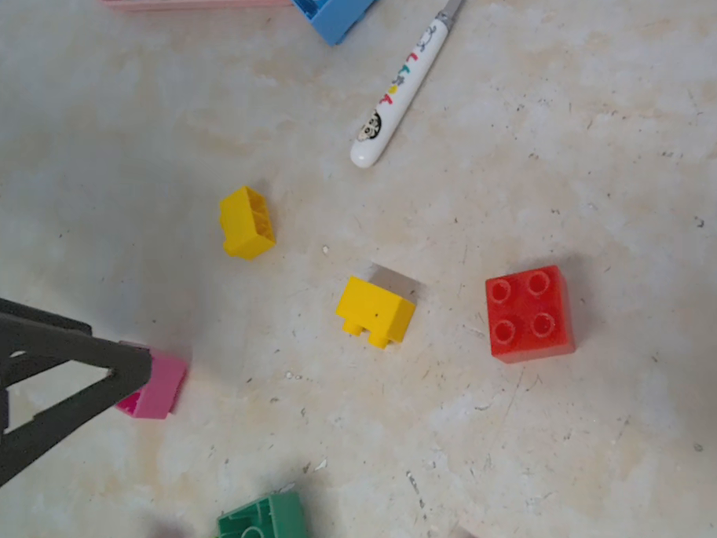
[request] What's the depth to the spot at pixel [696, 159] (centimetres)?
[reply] 19.9 cm
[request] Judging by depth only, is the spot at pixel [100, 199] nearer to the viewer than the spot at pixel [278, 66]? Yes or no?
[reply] no
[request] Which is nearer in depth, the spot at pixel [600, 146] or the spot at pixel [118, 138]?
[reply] the spot at pixel [600, 146]
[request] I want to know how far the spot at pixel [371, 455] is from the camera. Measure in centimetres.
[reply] 24.8 cm
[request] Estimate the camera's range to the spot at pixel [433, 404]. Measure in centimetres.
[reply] 23.7 cm
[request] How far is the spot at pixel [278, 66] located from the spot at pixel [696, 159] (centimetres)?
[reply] 24.8 cm
